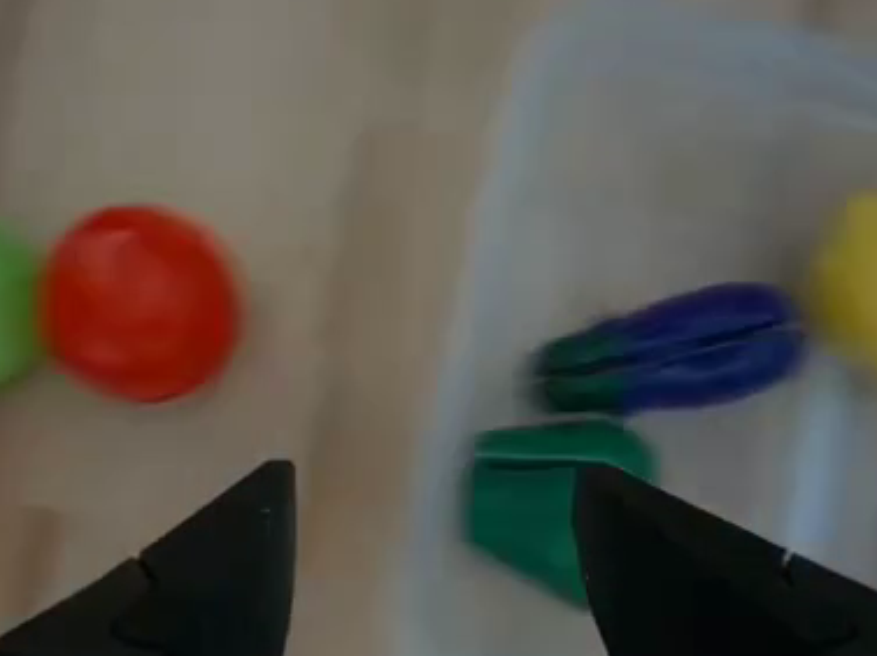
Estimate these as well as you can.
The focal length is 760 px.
Question: In which horizontal direction in the image must the round red toy tomato @ (138, 284) be moved to line up with the gripper?
Answer: Right

Question: Should the gripper go down or up in the frame to widen its gap from the round red toy tomato @ (138, 284)?
Answer: Down

